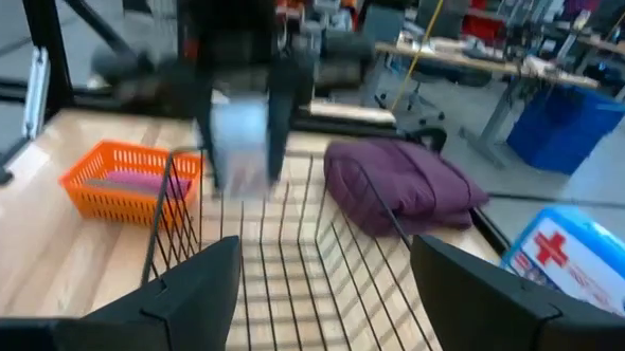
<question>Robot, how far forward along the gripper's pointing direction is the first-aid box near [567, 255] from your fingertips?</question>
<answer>Approx. 0.220 m.</answer>
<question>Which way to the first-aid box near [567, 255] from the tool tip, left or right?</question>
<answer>Right, I think.</answer>
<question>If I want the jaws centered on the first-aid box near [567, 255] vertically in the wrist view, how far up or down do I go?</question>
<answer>Move 0.136 m down.</answer>
